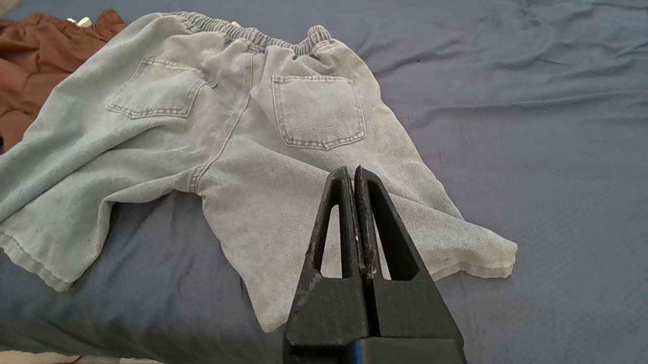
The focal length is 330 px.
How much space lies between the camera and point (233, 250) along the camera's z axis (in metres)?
0.385

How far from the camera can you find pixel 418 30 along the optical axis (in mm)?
686

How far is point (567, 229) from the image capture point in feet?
1.362

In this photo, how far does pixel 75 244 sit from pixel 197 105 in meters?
0.235

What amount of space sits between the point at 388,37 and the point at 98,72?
52.4 cm

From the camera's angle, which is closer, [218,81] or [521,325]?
[521,325]

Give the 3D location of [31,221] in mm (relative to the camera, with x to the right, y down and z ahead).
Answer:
(-345, 47, 381)

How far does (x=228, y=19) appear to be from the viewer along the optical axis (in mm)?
667

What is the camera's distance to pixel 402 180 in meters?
0.448

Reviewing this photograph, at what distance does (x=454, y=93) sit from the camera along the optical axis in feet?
1.853

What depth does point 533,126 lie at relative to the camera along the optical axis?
51.9 centimetres

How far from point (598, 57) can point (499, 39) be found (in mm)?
179

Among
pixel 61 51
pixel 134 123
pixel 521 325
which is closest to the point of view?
pixel 521 325

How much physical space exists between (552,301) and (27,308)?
2.042 ft

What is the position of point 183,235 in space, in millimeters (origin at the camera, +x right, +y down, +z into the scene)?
(-177, 68, 405)

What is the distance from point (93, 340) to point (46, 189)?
0.204 m

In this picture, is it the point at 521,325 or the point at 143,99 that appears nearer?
the point at 521,325

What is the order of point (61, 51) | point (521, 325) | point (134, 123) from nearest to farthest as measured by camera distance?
1. point (521, 325)
2. point (134, 123)
3. point (61, 51)

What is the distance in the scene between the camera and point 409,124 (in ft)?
1.693

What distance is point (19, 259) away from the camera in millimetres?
371

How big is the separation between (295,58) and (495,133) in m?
0.340

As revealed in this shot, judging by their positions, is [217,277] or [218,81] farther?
[218,81]

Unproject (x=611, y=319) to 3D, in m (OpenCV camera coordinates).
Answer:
(0.314, 0.151, 0.354)
